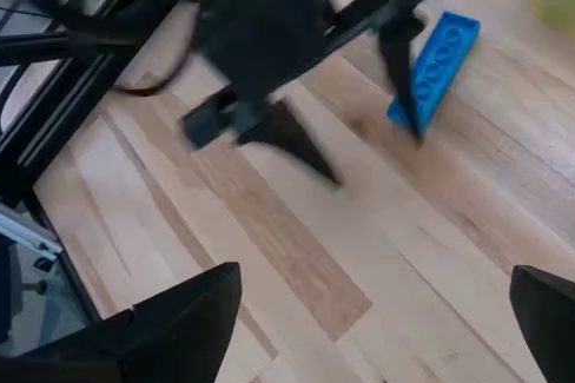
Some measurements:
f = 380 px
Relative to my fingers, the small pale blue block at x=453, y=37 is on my right.
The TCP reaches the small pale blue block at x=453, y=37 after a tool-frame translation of 0.073 m to the right, 0.081 m up and 0.230 m forward.
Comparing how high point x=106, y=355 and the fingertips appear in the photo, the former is lower.
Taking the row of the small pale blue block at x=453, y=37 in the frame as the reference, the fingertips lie below it.
